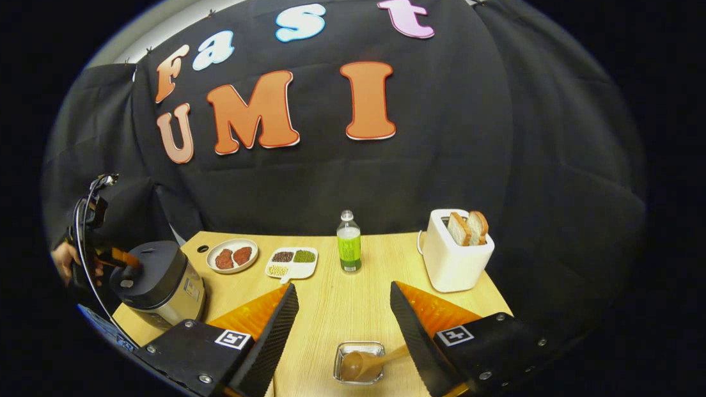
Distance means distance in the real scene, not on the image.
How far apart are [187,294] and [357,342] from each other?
394 mm

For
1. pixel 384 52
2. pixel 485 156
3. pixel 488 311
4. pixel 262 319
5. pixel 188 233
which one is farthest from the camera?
pixel 188 233

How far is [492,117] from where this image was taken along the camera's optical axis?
573 millimetres

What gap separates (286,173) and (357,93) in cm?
39.7

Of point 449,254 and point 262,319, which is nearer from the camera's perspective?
point 262,319

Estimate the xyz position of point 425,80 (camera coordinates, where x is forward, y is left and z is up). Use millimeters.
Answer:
(546, -251, 443)

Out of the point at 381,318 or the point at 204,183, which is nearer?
the point at 381,318

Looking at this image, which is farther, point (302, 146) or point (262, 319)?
point (302, 146)

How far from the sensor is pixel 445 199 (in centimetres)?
71.1

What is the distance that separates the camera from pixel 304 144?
648 mm

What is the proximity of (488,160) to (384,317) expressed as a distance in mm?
688

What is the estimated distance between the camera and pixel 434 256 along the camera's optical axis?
0.47m

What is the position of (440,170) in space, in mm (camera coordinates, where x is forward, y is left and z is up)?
(668, -311, 111)

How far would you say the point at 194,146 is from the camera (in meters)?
0.63

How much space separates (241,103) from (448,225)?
0.79 meters

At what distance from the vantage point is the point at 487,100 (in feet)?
1.80

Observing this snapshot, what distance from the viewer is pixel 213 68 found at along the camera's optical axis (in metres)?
0.49

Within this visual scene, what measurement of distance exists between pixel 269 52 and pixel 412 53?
0.50 meters

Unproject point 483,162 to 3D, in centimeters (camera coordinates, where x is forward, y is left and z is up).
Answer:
(64.3, -49.4, 15.2)

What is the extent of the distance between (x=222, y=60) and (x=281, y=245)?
0.86 meters

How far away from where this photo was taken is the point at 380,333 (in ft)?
1.11

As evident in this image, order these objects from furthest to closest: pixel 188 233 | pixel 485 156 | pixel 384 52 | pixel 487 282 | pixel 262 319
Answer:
pixel 188 233, pixel 485 156, pixel 384 52, pixel 487 282, pixel 262 319

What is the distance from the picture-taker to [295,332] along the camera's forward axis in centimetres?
34.4
